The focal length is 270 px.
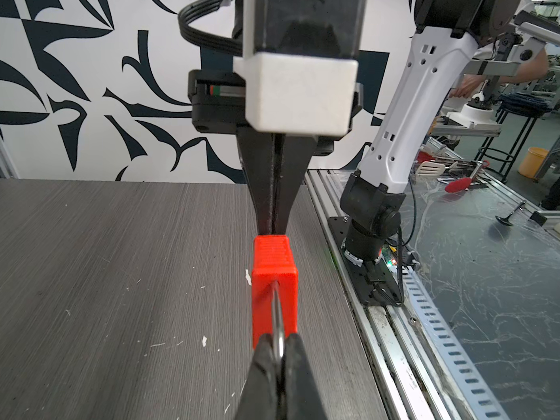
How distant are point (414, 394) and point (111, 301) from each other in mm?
410

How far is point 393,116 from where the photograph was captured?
359 millimetres

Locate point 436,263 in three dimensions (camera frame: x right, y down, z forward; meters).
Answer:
(0.286, 0.091, 0.491)

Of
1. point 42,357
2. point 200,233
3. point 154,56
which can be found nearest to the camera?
point 42,357

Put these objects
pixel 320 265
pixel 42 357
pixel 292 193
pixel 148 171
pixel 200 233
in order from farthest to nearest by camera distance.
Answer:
pixel 148 171 → pixel 200 233 → pixel 320 265 → pixel 42 357 → pixel 292 193

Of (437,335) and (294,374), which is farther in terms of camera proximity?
(437,335)

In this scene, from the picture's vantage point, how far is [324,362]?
343 millimetres

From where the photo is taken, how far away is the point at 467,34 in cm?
29.6

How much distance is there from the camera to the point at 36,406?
0.918 feet

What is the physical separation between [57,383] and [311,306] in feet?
1.033

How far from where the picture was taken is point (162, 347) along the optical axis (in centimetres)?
33.7

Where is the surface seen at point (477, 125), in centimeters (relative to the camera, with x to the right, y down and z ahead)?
(80.7, -32.5, 107.9)

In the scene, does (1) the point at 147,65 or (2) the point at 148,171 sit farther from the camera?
(2) the point at 148,171

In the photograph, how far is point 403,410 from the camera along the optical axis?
0.310m

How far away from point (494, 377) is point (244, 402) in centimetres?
42.2

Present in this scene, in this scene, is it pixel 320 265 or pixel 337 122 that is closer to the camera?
pixel 337 122

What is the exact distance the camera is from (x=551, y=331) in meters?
0.401

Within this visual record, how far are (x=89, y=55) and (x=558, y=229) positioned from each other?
3.499ft

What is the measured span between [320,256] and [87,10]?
62.1 cm

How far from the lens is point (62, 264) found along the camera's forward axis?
1.377 feet

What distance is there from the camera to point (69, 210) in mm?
522

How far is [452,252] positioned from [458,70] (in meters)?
0.331

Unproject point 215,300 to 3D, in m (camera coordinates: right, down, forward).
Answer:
(-0.094, 0.125, 0.396)
